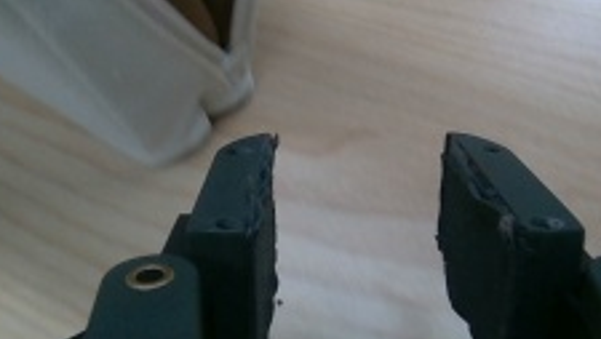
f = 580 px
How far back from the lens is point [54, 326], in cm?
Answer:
That's 14.5 centimeters.
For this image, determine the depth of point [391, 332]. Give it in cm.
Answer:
Approximately 13.7 centimeters.
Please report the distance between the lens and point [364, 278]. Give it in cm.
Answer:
Around 14.4 centimeters.
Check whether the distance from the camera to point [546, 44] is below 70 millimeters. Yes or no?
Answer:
no
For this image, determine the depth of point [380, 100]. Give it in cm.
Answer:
It's roughly 17.1 centimeters from the lens.
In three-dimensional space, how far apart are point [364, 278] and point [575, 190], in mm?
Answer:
I get 61 millimeters.
